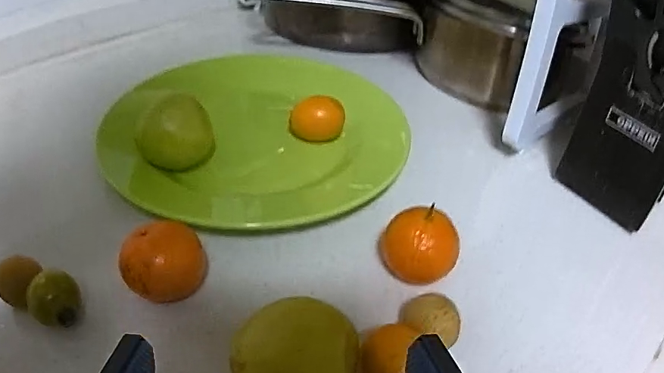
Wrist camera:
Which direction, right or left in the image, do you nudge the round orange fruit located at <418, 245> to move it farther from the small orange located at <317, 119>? right
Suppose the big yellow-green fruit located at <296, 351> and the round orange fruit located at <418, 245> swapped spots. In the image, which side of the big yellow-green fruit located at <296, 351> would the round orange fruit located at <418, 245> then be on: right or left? left
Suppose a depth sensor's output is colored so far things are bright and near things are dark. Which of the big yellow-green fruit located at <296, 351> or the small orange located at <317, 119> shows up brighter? the small orange
